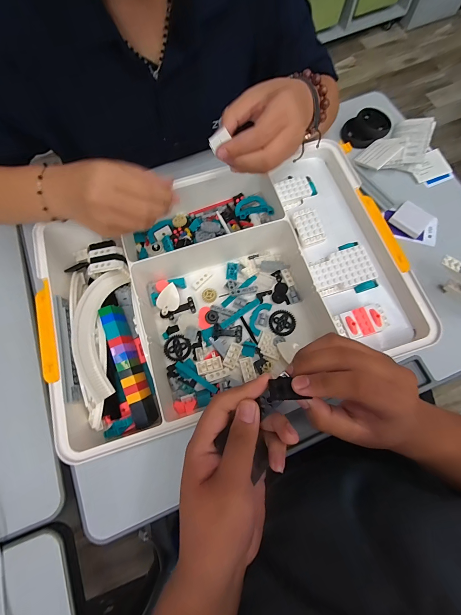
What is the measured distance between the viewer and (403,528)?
0.254m

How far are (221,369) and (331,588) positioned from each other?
0.217m

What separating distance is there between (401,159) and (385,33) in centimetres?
161.2

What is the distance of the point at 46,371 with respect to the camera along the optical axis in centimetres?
31.9

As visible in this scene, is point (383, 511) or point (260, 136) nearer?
point (260, 136)

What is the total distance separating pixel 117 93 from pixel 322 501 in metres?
0.566

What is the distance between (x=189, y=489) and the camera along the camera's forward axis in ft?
0.667

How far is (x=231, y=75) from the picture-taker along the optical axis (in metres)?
0.387

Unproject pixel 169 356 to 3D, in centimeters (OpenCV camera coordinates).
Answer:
(-8.0, 6.5, 37.0)

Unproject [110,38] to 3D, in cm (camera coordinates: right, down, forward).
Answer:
(-13.7, -30.8, 32.1)

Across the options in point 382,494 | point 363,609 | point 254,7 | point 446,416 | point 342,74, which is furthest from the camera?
point 342,74

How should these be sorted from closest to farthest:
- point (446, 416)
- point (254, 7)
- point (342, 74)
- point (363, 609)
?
point (363, 609) < point (446, 416) < point (254, 7) < point (342, 74)

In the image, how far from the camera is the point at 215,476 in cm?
19.6

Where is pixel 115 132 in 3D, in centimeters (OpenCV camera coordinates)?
(-16.2, -24.6, 39.4)

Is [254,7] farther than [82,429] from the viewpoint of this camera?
Yes

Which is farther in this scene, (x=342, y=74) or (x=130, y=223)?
(x=342, y=74)

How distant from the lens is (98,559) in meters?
0.870

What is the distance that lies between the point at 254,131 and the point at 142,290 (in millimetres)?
242

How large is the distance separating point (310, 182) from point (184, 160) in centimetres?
20.7

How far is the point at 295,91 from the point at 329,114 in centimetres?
24.7

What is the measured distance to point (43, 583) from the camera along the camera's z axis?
1.006ft

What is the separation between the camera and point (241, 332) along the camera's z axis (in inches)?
14.87

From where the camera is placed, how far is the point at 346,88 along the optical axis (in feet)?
4.652
